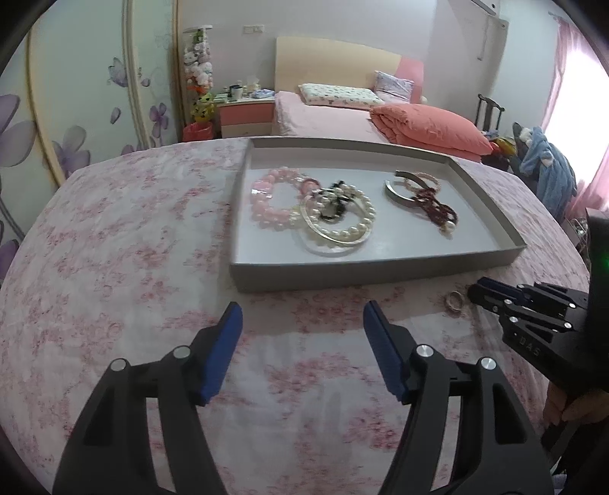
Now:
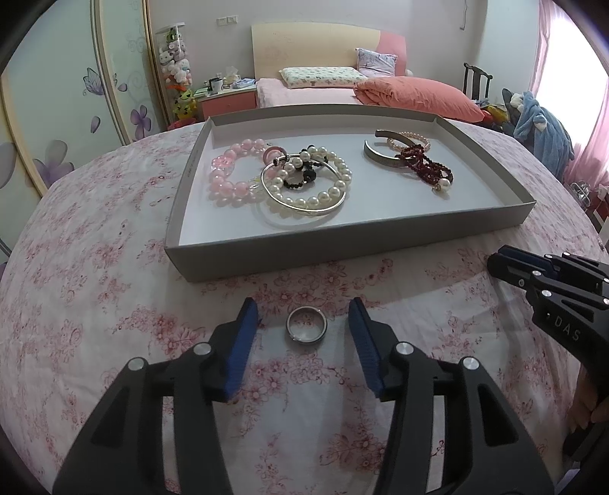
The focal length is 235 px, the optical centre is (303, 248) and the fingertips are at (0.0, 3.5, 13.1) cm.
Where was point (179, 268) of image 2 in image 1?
[236, 281]
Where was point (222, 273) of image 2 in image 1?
[272, 288]
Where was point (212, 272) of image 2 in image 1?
[264, 286]
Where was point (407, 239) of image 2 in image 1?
[417, 273]
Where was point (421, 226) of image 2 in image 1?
[429, 264]
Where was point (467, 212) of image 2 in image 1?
[466, 255]
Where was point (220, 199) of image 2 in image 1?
[262, 221]
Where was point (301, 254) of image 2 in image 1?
[338, 279]
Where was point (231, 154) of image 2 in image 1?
[270, 179]
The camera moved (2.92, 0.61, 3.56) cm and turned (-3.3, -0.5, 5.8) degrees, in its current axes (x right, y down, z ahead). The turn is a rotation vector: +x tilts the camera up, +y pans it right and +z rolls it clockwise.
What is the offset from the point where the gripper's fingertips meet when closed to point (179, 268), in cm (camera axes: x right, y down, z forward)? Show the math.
In image 1: (236, 281)
Lens distortion: too large to triangulate
Estimated depth ≈ 12.3 cm
Right of the camera ≈ -7.3 cm
Down from the camera ≈ 1.2 cm
From the fingertips = (right, down, depth) − fingertips = (-7.3, 1.2, 12.3) − (0.0, 3.5, 13.1) = (-7.3, -2.3, -0.8) cm
Between the fingers? no
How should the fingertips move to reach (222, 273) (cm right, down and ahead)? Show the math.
In image 1: (272, 288)
Lens distortion: small
Without the rotation = (272, 288) rotated by (3.3, 0.5, -5.8) degrees = (278, 277)
Disparity in x = 278 − 222 = 56 px
Pixels from centre = 278 − 303 = -25 px
Depth = (focal length × move right − pixels from centre × move ahead) / disparity = (235 × 2.92 − (-25) × 3.56) / 56 = (686.2 − (-89)) / 56 = 775.2 / 56 = 13.8 cm
Right of the camera ≈ -5.0 cm
Down from the camera ≈ 1.5 cm
From the fingertips = (right, down, depth) − fingertips = (-5.0, 1.5, 13.8) − (0.0, 3.5, 13.1) = (-5.0, -2.0, 0.7) cm
Between the fingers? maybe
